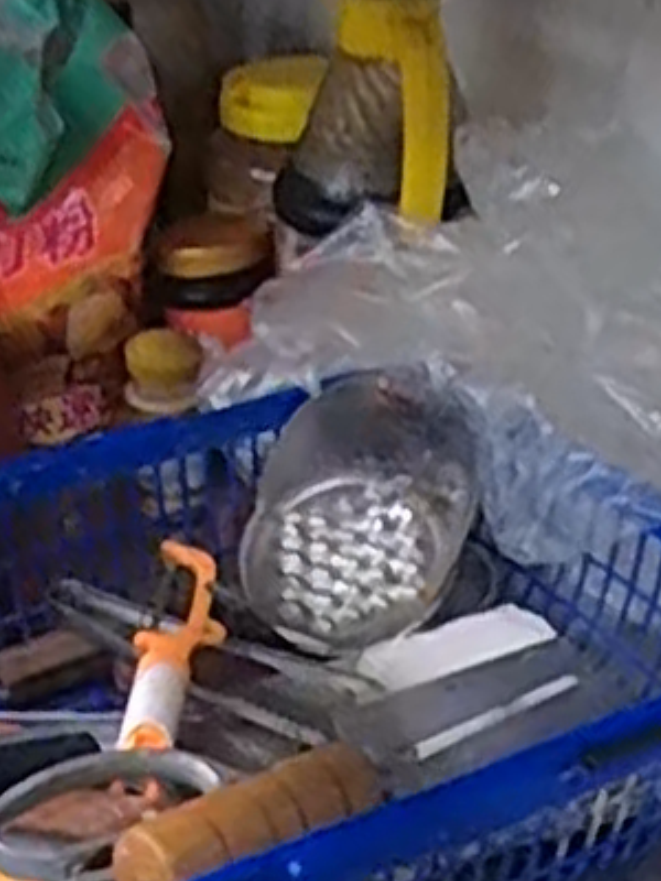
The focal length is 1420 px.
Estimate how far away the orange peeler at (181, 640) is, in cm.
55.8
